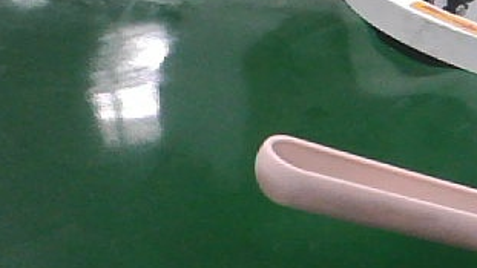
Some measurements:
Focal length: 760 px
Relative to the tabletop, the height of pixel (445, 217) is 7 cm.
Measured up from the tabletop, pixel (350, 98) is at 0 cm.
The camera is 22 cm above the tabletop.
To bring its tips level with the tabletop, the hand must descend 14 cm.
